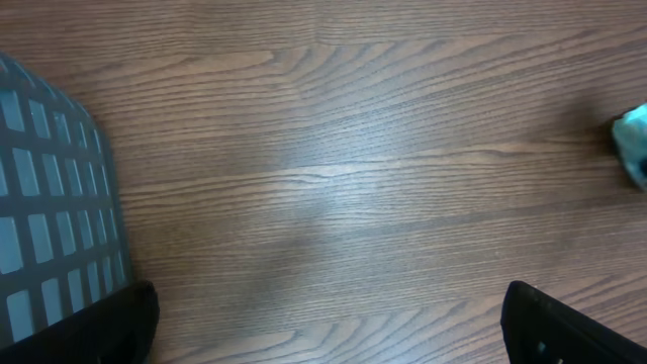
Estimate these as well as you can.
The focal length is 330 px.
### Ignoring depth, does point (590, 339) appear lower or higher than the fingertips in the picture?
lower

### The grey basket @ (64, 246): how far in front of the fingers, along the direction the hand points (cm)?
9 centimeters

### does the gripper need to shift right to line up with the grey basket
no

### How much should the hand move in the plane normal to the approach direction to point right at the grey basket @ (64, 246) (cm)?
left 16 centimeters, down 5 centimeters

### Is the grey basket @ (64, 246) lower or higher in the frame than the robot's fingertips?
higher

